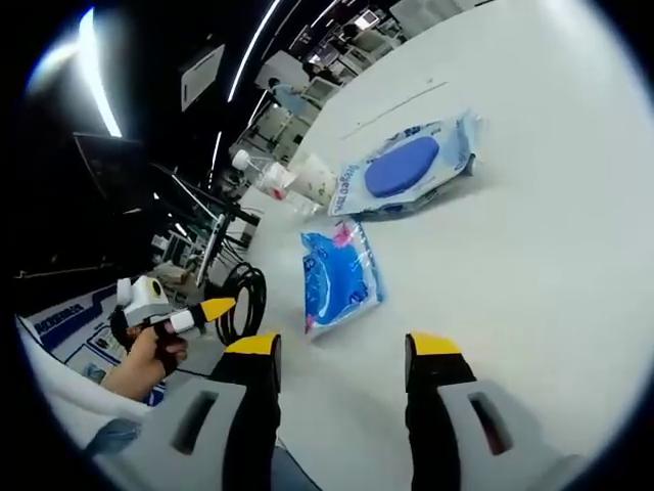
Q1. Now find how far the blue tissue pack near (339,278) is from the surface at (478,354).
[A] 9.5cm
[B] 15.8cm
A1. B

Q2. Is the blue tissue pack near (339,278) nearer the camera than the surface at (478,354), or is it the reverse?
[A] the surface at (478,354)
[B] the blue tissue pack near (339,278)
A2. A

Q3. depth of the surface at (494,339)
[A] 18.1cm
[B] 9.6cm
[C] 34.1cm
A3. B

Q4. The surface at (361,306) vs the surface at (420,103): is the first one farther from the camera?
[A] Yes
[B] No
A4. B

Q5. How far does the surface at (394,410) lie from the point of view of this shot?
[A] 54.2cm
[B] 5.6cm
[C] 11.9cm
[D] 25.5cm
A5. C

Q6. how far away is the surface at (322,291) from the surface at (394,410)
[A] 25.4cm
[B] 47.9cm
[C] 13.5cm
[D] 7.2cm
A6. C

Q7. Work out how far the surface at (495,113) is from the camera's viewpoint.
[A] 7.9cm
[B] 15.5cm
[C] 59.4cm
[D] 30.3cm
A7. B

